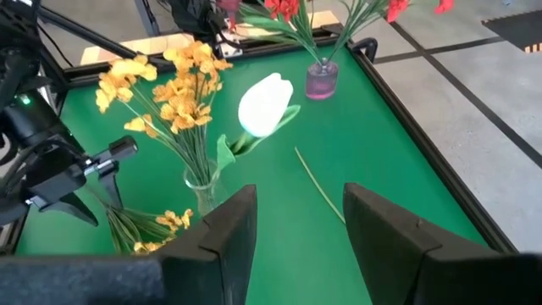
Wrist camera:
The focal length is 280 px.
the small pink vase at column 322, row 80 width, estimated - 62mm
Euclidean the thin loose stem at column 324, row 196–the small pink vase at column 322, row 80 - 246mm
more remote of the white bloom at column 264, row 104 and the thin loose stem at column 324, row 196 - the thin loose stem
depth of the small pink vase at column 322, row 80 - 576mm
